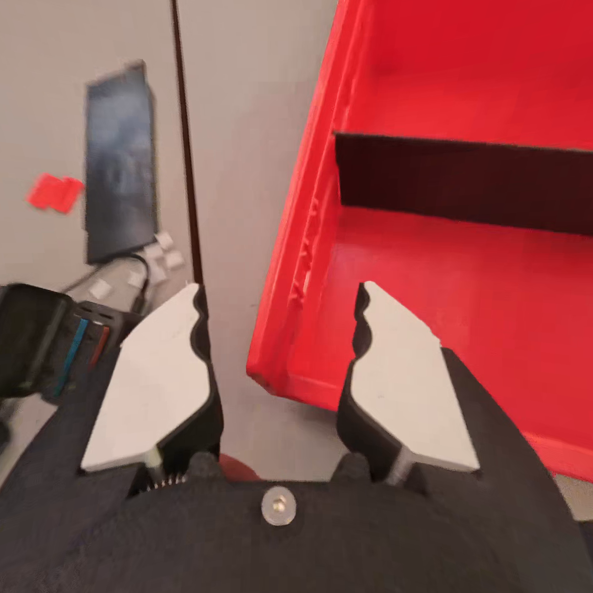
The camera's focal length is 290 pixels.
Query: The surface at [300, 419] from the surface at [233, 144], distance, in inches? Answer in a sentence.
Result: The surface at [300, 419] and the surface at [233, 144] are 9.7 in apart.
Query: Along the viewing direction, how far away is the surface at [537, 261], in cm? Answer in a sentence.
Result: The depth of the surface at [537, 261] is 20.6 cm.
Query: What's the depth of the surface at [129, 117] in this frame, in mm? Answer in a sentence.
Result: The estimated depth of the surface at [129, 117] from the camera is 298 mm.
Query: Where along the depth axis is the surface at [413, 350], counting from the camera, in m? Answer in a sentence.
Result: In camera coordinates, the surface at [413, 350] has a depth of 0.088 m.
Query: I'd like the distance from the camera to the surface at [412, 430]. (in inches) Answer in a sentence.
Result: The camera is separated from the surface at [412, 430] by 2.6 in.
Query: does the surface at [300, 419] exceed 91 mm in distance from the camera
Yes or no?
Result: Yes.
